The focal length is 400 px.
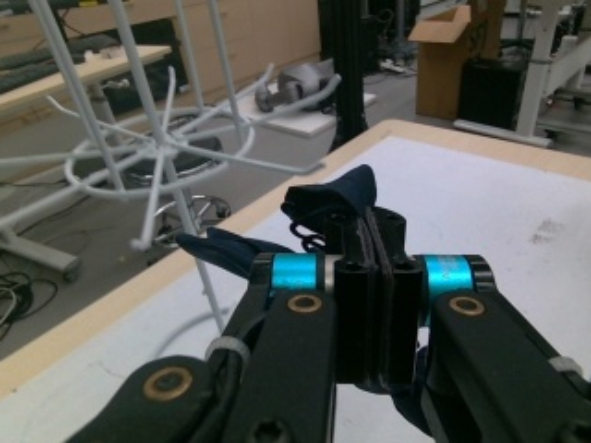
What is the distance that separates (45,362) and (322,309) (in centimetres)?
42.3

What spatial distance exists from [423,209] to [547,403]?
1.539 feet

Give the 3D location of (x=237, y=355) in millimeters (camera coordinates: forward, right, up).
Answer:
(67, -9, -22)

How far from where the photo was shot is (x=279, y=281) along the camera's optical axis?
0.088 metres

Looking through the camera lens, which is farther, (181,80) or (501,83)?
(181,80)

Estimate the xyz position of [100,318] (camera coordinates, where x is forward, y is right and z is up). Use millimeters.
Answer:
(435, -204, -102)

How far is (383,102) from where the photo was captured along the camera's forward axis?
2.701 m

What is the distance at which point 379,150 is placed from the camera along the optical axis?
25.37 inches

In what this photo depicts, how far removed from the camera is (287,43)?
319.5cm

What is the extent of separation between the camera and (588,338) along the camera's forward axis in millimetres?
317

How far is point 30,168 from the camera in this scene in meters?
2.292

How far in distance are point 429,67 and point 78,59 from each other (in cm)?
172.9

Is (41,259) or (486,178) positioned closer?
(486,178)

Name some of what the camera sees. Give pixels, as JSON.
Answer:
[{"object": "small cloth", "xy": [333, 198]}]

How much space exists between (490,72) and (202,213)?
1586 millimetres

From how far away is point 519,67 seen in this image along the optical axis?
1.902 m

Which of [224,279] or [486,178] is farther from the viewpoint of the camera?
[486,178]

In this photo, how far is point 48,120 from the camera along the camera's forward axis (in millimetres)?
1652
